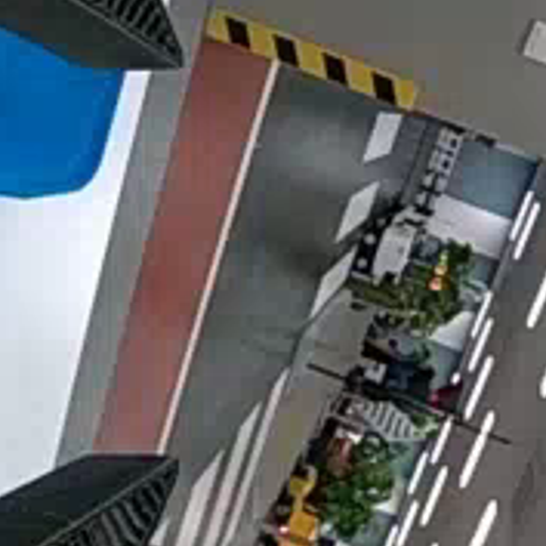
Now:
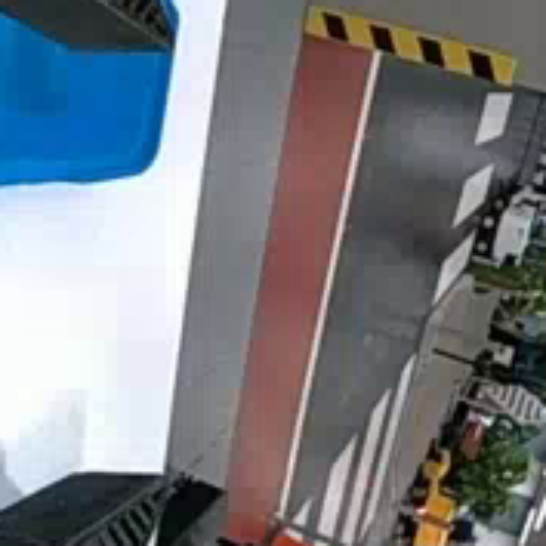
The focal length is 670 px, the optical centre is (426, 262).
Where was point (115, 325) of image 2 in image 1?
[16, 342]
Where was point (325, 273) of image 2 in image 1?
[204, 281]
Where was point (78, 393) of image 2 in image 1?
out of view
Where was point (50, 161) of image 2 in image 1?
out of view
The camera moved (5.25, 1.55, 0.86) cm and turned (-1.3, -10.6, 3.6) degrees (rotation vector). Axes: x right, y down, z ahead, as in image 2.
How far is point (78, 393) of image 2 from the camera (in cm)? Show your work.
Match in image 1: out of view, so can't triangulate
Depth ≈ 60.5 cm
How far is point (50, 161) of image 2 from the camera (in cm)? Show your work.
Match in image 1: out of view, so can't triangulate
Depth ≈ 40.3 cm
